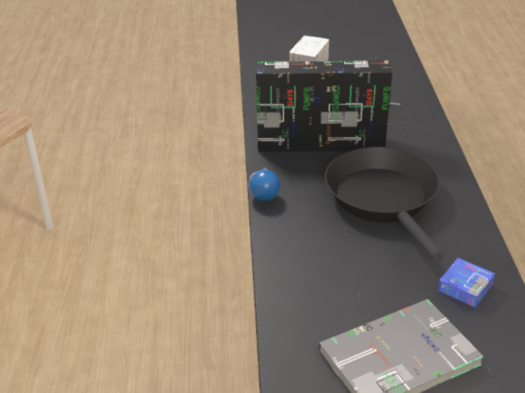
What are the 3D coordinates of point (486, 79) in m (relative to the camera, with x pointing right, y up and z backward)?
(1.071, 0.558, -3.729)

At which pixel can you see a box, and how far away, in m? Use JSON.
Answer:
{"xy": [466, 282], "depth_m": 1.416}

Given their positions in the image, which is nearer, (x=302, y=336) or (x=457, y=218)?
(x=302, y=336)

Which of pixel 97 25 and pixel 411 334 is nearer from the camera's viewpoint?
pixel 411 334

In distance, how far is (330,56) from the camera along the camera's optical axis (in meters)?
2.200

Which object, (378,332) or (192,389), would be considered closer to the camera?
(378,332)

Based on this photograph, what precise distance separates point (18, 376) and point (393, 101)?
4.448 feet

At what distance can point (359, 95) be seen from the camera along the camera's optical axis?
1726mm

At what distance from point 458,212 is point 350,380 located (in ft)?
1.735

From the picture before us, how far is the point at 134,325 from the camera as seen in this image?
248.0cm

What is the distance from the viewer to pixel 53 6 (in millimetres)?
4509

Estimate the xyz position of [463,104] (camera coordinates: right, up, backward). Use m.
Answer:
(0.915, 0.419, -3.548)

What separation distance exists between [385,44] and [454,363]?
121.4 cm

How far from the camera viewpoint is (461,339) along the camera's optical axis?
1.316 m

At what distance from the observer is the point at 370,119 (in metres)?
1.764

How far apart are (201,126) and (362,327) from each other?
2.204 meters

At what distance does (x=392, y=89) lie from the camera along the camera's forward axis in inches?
80.50

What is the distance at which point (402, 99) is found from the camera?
2003 mm
